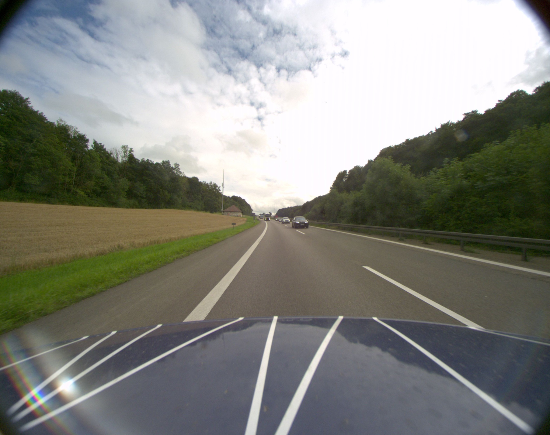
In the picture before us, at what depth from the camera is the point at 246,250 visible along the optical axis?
10184 millimetres

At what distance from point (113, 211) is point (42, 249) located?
44109 mm

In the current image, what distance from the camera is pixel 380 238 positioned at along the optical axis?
13.4 meters

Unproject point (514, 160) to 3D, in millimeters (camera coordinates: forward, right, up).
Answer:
(9343, 11507, 2879)

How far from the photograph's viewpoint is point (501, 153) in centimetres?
1164

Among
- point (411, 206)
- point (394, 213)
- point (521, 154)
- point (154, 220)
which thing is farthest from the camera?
point (154, 220)

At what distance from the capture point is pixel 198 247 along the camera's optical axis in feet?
34.7

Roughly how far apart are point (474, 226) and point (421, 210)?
316 cm

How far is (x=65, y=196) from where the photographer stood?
175 feet

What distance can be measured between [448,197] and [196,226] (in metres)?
33.3

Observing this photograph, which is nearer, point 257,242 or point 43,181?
point 257,242

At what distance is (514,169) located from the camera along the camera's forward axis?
966 cm

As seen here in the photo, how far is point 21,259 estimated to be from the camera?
7.67 meters

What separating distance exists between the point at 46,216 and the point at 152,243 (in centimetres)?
2030

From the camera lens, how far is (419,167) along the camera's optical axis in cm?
6113

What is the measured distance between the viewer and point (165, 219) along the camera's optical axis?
131 ft

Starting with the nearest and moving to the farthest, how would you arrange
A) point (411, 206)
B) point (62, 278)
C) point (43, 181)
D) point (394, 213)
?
point (62, 278), point (411, 206), point (394, 213), point (43, 181)

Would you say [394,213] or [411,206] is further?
[394,213]

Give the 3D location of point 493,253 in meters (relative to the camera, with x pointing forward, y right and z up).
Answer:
(8.56, 9.62, -1.50)

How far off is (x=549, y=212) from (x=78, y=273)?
1811 cm

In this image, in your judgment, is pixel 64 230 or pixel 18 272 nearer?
pixel 18 272

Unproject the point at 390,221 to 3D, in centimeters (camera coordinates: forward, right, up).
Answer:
(1561, 924, -15)

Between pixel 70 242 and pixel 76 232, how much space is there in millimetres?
5479
